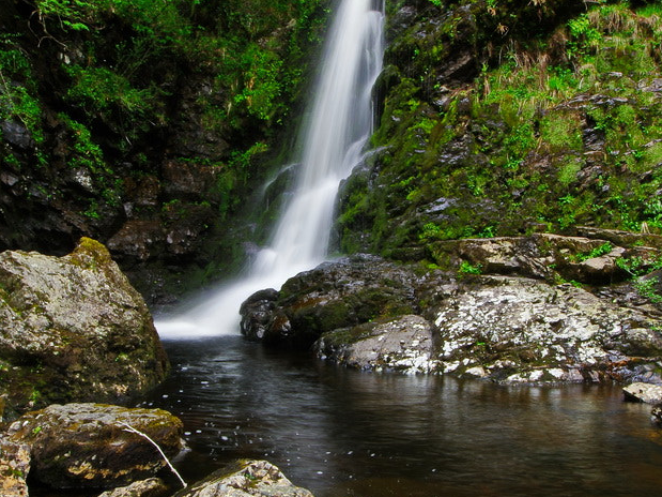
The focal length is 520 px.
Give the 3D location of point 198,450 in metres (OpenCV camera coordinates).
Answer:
(-1.24, 1.87, 4.66)

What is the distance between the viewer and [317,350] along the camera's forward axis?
31.9ft

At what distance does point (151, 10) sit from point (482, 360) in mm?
14826

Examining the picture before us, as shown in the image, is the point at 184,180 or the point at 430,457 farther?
the point at 184,180

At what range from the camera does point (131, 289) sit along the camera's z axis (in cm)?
725

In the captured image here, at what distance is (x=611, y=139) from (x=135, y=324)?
10.5 m

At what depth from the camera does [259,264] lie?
1527 centimetres

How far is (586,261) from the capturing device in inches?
397

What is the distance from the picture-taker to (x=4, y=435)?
3.97 metres

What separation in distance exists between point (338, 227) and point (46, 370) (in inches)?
369

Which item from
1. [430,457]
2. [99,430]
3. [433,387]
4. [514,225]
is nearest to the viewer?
[99,430]

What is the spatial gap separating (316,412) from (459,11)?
1243 cm

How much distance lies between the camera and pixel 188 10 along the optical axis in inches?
734

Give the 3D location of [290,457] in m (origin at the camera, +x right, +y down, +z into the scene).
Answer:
(-0.39, 1.90, 4.68)

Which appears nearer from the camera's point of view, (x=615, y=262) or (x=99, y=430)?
(x=99, y=430)

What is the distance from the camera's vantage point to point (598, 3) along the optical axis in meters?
14.2

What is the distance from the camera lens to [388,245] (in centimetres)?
1221

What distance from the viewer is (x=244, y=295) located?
559 inches

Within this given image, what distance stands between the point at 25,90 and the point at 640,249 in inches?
540

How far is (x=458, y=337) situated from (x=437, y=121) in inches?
253

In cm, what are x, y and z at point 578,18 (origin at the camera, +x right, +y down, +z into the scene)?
(584, -554, 1393)

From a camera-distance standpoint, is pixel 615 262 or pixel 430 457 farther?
pixel 615 262

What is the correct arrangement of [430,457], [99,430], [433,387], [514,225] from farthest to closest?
1. [514,225]
2. [433,387]
3. [430,457]
4. [99,430]
